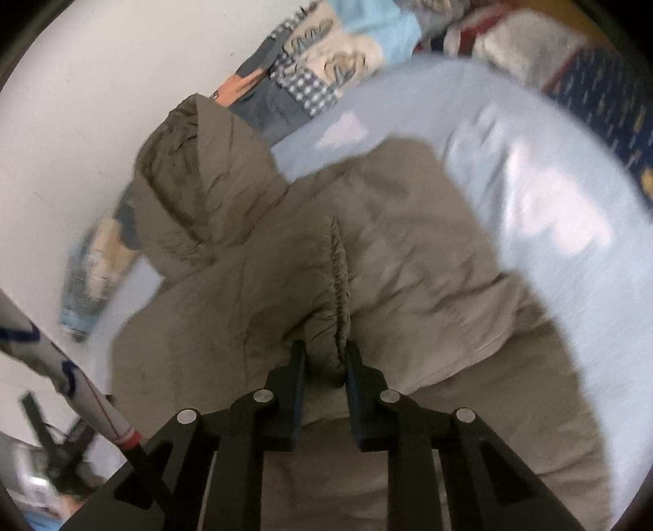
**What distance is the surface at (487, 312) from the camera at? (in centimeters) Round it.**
Depth: 12 cm.

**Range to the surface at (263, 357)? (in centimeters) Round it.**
Looks like 16 cm.

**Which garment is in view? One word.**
Jacket

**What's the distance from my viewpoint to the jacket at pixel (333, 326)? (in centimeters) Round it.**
Roughly 12 cm from the viewpoint.

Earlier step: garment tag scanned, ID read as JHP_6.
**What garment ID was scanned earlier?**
The garment ID scanned earlier was JHP_6.

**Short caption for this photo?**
Gripper over a hooded jacket

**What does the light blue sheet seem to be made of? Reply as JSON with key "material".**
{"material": "fabric"}

